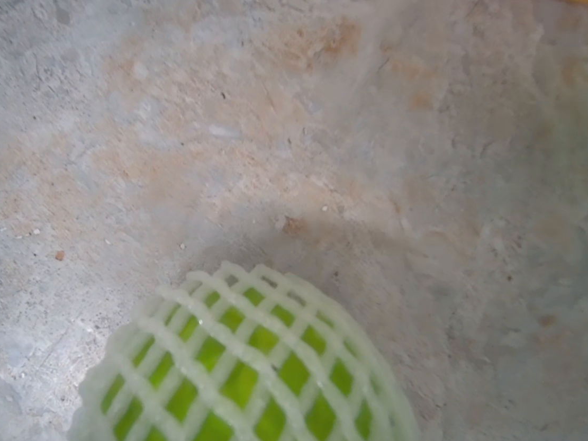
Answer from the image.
### Could you estimate how far the point at (493,104) is from the camera?
(1) 69.1 cm
(2) 31.6 cm
(3) 14.5 cm
3

### Guess how far the point at (431,178) is from the lens.
(1) 14.1 cm
(2) 25.5 cm
(3) 46.1 cm
(4) 83.4 cm
1

### How far is the point at (169,201) from me, looking through this camera?
(1) 13.1 cm
(2) 7.3 cm
1

### The point at (431,178) and the point at (169,201): distance?
(1) 9.7 cm
(2) 5.4 cm
1

